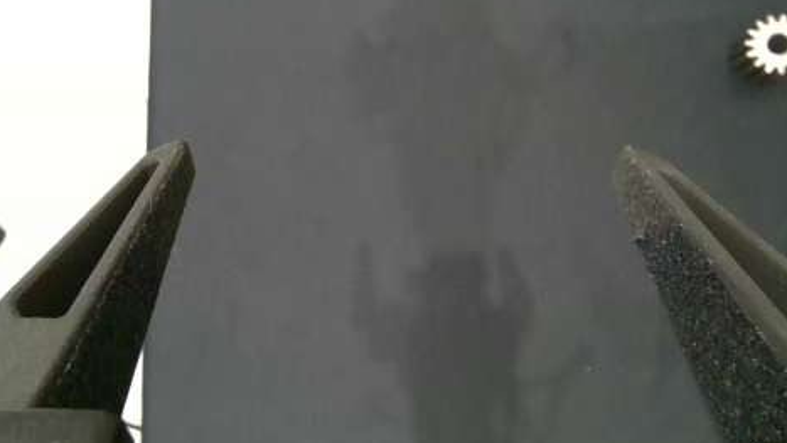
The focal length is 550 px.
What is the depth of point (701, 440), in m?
0.382
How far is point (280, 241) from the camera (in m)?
0.448
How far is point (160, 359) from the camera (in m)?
0.454
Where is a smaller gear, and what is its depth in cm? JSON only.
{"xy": [772, 51], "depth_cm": 38.3}
